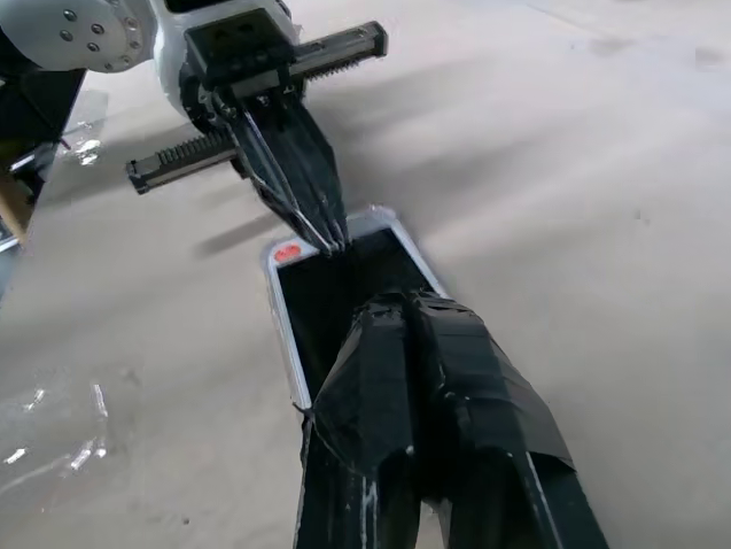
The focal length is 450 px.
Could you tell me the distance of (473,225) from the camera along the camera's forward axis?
182 mm

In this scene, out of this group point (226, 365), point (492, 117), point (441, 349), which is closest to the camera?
point (441, 349)

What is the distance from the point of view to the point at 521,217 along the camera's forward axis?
0.589 feet

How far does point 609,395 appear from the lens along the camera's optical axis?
12.4 cm

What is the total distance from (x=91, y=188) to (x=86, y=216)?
3.0cm

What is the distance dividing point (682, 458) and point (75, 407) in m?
0.187

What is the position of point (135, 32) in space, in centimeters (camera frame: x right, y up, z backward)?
(-11.7, 12.4, -22.7)

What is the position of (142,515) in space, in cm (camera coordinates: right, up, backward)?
(-6.4, -6.9, -12.8)

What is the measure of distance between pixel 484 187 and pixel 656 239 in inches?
2.68

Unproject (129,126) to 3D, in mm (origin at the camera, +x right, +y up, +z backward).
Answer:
(-173, 108, -326)

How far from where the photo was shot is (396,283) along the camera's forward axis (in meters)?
0.168

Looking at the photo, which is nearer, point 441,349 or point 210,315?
point 441,349

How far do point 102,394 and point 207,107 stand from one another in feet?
0.390

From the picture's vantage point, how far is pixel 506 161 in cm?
20.5

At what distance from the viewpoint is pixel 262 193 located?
0.542 feet

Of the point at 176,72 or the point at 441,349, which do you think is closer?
the point at 441,349

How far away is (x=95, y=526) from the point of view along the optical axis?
12.8 centimetres

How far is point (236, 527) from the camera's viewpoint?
0.120m

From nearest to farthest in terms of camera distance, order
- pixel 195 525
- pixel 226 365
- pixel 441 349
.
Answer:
pixel 441 349
pixel 195 525
pixel 226 365

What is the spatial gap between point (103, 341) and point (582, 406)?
6.84 inches

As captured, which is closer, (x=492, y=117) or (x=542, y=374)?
(x=542, y=374)

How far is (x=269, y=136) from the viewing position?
0.167 metres

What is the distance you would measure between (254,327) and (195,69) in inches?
4.08
